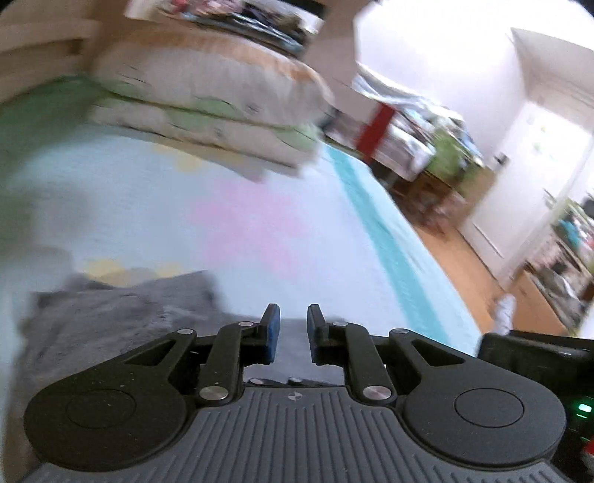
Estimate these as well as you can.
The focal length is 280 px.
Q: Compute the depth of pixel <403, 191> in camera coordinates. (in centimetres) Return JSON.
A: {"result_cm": 182.7}
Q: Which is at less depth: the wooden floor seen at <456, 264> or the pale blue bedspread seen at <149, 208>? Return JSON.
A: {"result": "pale blue bedspread"}
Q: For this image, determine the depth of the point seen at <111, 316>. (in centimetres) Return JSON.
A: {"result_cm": 23.2}
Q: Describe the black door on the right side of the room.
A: The door on the right is white, not black.
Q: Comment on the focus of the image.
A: Gripper fairly sharp, background blurry.
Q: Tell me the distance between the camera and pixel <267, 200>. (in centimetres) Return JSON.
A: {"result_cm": 57.1}
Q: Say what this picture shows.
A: A black and grey gripper is held in front of a bed with a pale patterned cover, a crumpled grey cloth and stacked pillows, in a cluttered room with a door and wooden floor.
